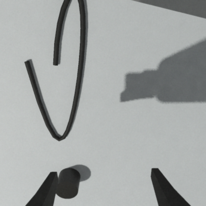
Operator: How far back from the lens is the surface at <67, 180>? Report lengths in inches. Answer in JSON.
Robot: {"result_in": 8.7}
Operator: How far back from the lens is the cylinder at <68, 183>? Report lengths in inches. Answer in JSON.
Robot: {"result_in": 8.6}
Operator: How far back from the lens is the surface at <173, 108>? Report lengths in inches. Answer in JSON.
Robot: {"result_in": 8.1}
